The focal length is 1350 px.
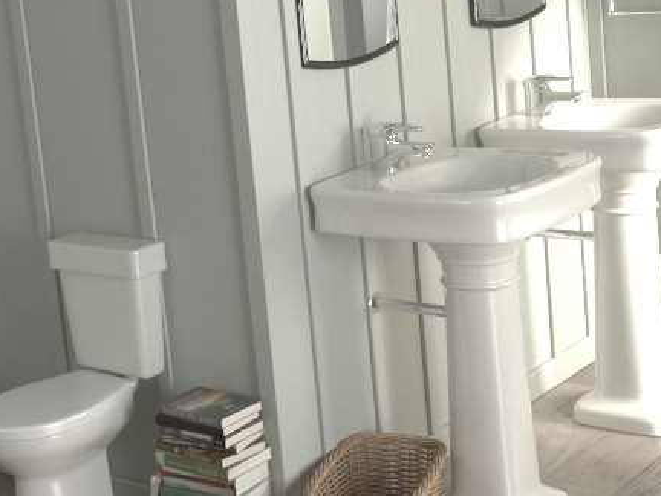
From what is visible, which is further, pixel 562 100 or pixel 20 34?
pixel 562 100

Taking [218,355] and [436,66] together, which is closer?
[218,355]

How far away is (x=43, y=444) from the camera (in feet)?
10.4

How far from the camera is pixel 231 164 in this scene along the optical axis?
3217 millimetres

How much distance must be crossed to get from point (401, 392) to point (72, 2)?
54.0 inches

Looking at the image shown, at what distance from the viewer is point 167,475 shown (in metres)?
3.33

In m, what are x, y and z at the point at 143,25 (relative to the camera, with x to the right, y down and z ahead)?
(-0.46, -0.55, 3.28)

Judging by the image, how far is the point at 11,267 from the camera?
12.5 feet

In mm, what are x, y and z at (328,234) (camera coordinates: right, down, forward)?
(-9, -34, 3441)

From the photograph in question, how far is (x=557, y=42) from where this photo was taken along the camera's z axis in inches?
172

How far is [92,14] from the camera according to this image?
3.37m

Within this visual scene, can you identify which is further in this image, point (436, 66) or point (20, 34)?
point (436, 66)

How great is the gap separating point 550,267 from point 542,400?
0.41m

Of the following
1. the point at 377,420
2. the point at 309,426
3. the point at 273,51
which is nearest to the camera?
the point at 273,51

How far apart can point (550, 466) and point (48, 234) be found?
1508 mm

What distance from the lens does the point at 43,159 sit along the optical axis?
3611mm

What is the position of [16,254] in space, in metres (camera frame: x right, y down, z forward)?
(-0.89, 0.02, 3.78)

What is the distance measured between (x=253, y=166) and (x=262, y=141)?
66 mm

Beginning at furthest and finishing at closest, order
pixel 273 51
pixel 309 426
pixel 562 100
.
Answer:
pixel 562 100, pixel 309 426, pixel 273 51

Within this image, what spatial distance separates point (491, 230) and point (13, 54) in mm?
1401

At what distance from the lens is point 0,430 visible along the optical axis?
3.17 m

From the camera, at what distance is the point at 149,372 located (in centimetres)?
343

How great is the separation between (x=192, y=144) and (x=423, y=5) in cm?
84
